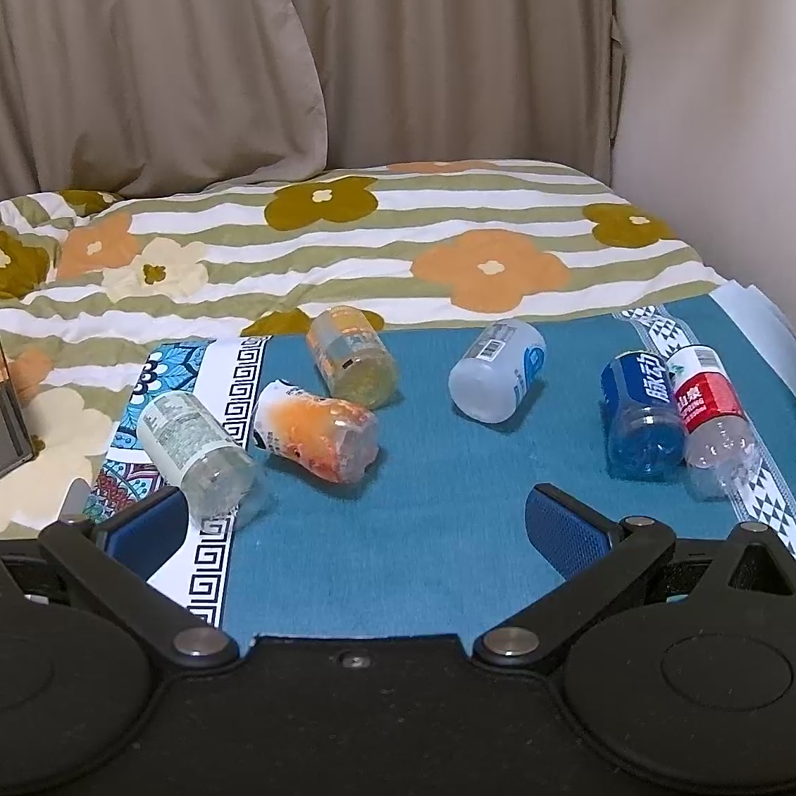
If a finger tracing straight across the picture must touch the yellow-tinted cup seen at [353, 355] before the blue cup seen at [642, 415], does it start from the left or right?
Left.
To avoid crossing, the arm entering from the image's right edge should take which object, the blue cup seen at [642, 415] or the pale blue-white cup seen at [498, 369]?
The blue cup.
Trimming the picture from its left side, which would disappear sooner: the pale blue-white cup seen at [498, 369] or the red-label cup seen at [713, 415]?
The pale blue-white cup.
